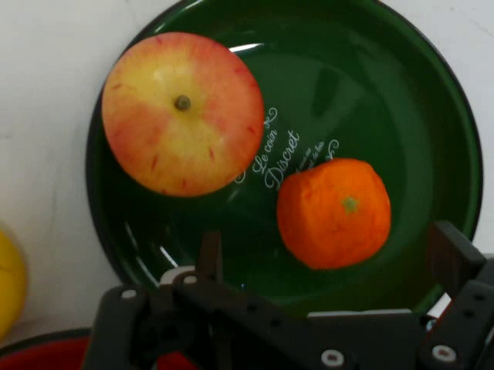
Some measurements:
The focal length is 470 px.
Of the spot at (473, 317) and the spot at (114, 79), the spot at (473, 317) is higher.
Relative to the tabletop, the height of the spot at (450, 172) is 21 mm.
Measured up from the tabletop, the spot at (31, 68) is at 0 mm.
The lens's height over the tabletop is 282 mm.
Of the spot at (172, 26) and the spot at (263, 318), the spot at (263, 318) is higher.
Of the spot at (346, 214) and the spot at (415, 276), the spot at (346, 214) is higher.
